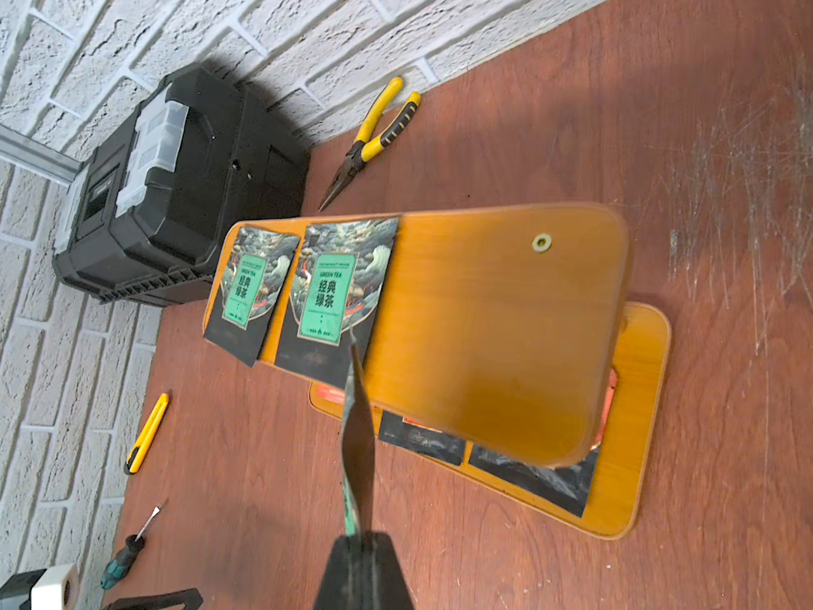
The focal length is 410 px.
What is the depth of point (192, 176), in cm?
43.7
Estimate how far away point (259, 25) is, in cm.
43.4
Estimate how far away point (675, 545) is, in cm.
23.2
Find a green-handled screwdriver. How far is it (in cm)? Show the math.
Location: (117, 568)
Edge pixels: (103, 589), (162, 504)
Apparent span = sqrt((162 - 103)^2 + (589 - 504)^2) = 103 px
Real span ≈ 16.0 cm
Depth = focal length * real span / apparent span = 410 * 16.0 / 103 = 63.7 cm
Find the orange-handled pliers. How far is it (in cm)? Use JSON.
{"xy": [365, 149], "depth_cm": 46.9}
